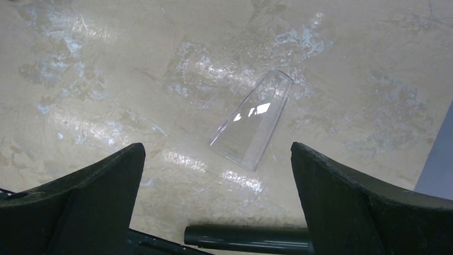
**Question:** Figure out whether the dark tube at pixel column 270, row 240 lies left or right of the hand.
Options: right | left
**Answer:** right

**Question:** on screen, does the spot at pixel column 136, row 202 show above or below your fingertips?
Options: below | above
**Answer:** below

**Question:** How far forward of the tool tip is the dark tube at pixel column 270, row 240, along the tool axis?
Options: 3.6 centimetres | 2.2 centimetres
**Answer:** 3.6 centimetres

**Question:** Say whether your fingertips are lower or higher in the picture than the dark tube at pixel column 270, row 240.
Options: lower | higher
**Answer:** higher

